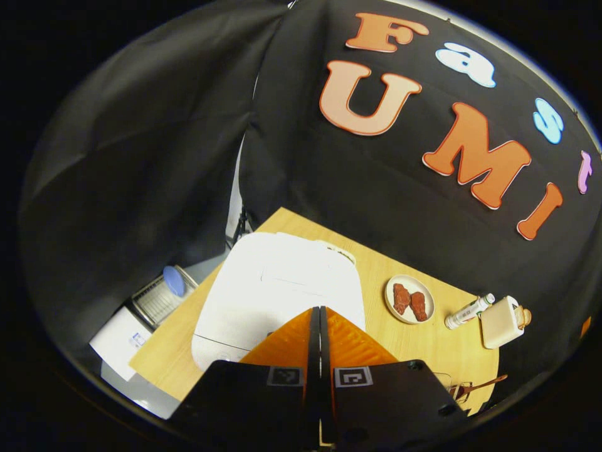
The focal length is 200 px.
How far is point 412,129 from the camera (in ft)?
1.66

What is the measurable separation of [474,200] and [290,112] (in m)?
0.80

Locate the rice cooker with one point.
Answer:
(279,295)

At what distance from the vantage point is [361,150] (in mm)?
641

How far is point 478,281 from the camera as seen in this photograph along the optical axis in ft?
2.12

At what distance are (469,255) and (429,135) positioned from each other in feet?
1.89

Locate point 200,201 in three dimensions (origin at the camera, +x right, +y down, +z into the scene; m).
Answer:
(-0.451, -0.127, 0.818)

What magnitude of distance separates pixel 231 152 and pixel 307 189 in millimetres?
404

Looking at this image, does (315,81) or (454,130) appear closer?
(454,130)

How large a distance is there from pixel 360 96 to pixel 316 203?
0.53 meters

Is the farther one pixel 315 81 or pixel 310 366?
pixel 315 81

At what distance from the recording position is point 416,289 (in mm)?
577

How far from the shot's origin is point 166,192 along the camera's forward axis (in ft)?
1.95

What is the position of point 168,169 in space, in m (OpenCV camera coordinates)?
(-0.453, -0.216, 0.552)

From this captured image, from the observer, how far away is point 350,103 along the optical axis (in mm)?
562

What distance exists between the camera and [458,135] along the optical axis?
0.43 m

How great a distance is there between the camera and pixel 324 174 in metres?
0.76

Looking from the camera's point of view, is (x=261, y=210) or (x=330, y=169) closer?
(x=330, y=169)
